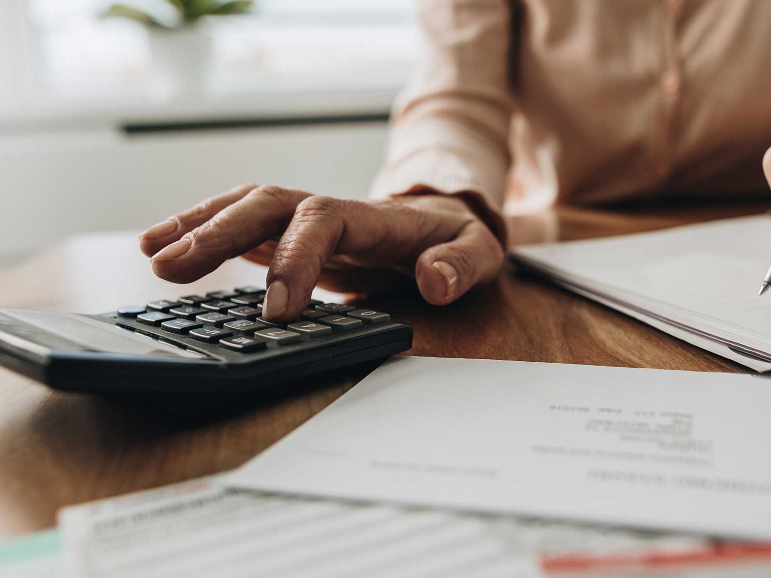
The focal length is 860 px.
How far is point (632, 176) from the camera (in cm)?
64.7
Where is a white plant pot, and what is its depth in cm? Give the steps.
Position in the image: (182, 57)
Edge pixels: (176, 28), (190, 92)
Size in the image = √((190 - 176)² + (92 - 28)²) = 66 px
Physical size ≈ 7.8 cm
Depth = focal length · physical size / size in the image = 860 · 7.8 / 66 = 101.6 cm
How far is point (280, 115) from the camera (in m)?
1.07
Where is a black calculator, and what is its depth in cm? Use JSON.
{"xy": [173, 344], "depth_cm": 26.9}
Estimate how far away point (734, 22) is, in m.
0.60
